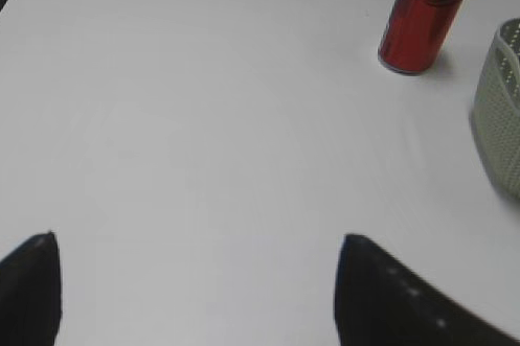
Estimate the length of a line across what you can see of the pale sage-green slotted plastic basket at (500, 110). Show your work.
Physical size: about 12.9 cm
Opposite edges: (494, 33), (494, 187)
Apparent size = 187 - 33 = 154 px
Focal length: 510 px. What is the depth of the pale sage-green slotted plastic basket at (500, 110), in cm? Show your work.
Depth = focal length * physical size / apparent size = 510 * 12.9 / 154 = 42.7 cm
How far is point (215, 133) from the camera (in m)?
0.477
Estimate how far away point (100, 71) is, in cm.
53.5
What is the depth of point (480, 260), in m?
0.389
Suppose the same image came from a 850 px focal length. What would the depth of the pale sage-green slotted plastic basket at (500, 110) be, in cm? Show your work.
Depth = focal length * physical size / apparent size = 850 * 12.9 / 154 = 71.2 cm
